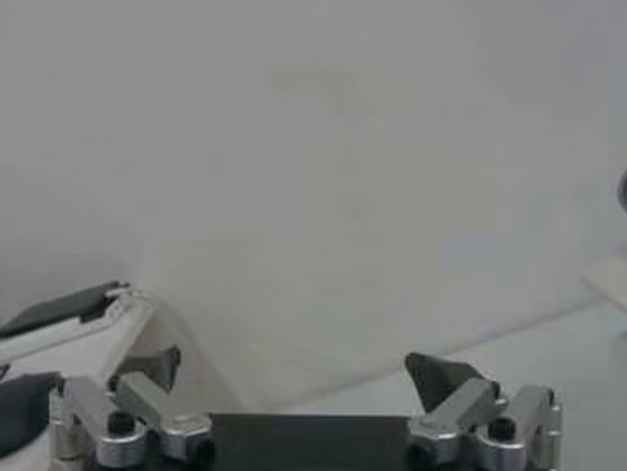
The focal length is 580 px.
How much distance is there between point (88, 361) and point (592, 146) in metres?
0.584

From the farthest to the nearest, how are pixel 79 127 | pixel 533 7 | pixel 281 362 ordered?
pixel 281 362 → pixel 79 127 → pixel 533 7

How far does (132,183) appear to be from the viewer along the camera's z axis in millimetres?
683

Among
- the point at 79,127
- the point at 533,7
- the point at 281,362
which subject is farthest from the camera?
the point at 281,362

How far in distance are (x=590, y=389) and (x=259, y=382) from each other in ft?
1.250

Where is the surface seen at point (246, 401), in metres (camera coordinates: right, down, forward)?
(-0.089, 0.216, 0.758)

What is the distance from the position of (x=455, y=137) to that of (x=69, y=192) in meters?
0.463

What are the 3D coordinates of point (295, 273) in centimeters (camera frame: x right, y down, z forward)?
(-2.3, 4.5, 70.3)

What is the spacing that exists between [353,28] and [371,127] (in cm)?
10.8

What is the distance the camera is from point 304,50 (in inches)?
24.82

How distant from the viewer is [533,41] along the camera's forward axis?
2.022 ft

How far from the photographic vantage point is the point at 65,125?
668 millimetres

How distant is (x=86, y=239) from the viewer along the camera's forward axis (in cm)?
70.7

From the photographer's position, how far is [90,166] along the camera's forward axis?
68.0cm

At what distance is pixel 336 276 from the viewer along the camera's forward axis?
0.702 meters

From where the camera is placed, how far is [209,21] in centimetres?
62.7

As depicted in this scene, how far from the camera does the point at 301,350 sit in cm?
73.1

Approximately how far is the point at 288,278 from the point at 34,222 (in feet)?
1.079

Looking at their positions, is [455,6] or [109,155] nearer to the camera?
[455,6]

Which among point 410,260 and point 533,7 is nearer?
point 533,7

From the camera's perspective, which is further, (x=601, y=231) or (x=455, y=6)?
(x=601, y=231)

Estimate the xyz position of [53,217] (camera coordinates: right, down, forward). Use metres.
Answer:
(-0.326, -0.023, 0.701)

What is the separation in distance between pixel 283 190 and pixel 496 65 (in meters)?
0.268
